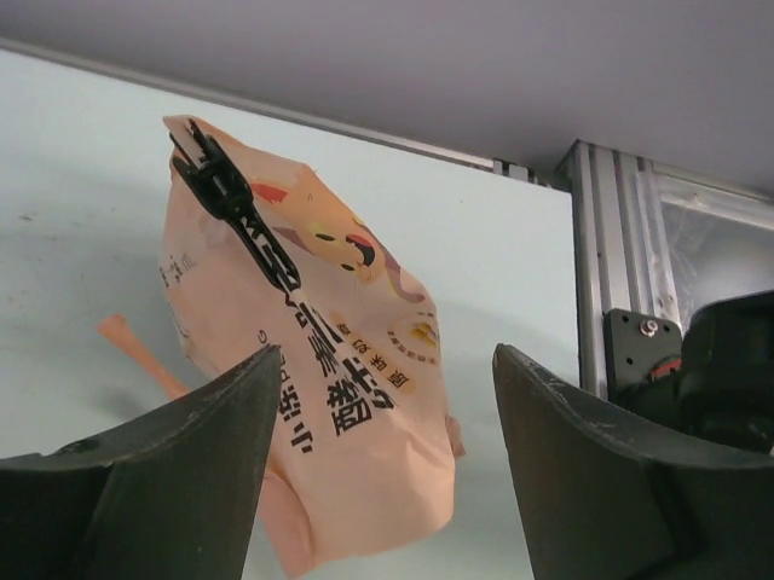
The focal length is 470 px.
left shift needed to align gripper with the pink-beige litter bag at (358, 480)? Write 1 for yes and 0 for no. -> 1
what is distance of the pink-beige litter bag to the camera
Answer in a sentence. -> It's about 21.1 cm away.
